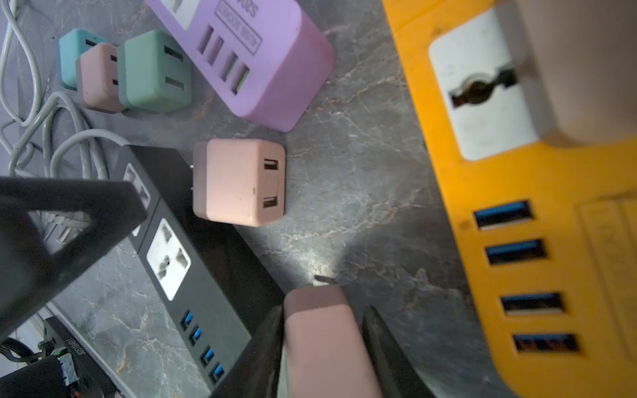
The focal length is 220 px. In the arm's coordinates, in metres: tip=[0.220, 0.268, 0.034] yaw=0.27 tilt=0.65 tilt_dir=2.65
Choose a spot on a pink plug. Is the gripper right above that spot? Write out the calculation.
Pink plug: pixel (320, 344)
Where the gripper would land: (340, 296)
Error right in the image ≈ 0.012 m, ignoring height (the point only appears left of the landing spot because of the viewpoint)
Error up in the image ≈ 0.006 m, ignoring height (the point only appears below the landing spot because of the viewpoint)
Image right, in the arm's axes = (cos(yaw), sin(yaw)) = (cos(0.27), sin(0.27)) = (0.964, 0.267)
Image up, in the arm's axes = (-sin(yaw), cos(yaw)) = (-0.267, 0.964)
Move = error right · image right + error up · image up = 0.012 · (0.964, 0.267) + 0.006 · (-0.267, 0.964) = (0.010, 0.009) m
Target = tip + move = (0.220, 0.268) + (0.010, 0.009) = (0.230, 0.277) m
Distance to move = √(0.010² + 0.009²) = 0.013 m
Lined up (within 0.02 m)? 0.013 < 0.02, so yes
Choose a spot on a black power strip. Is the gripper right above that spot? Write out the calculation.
Black power strip: pixel (193, 275)
Where the gripper would land: (340, 296)
Error right in the image ≈ -0.073 m
Error up in the image ≈ 0.008 m
Image right, in the arm's axes = (cos(yaw), sin(yaw)) = (cos(0.27), sin(0.27)) = (0.964, 0.267)
Image up, in the arm's axes = (-sin(yaw), cos(yaw)) = (-0.267, 0.964)
Move = error right · image right + error up · image up = -0.073 · (0.964, 0.267) + 0.008 · (-0.267, 0.964) = (-0.073, -0.012) m
Target = tip + move = (0.220, 0.268) + (-0.073, -0.012) = (0.147, 0.256) m
Distance to move = √((-0.073)² + (-0.012)²) = 0.074 m
Lined up (within 0.02 m)? 0.074 ≥ 0.02, so no
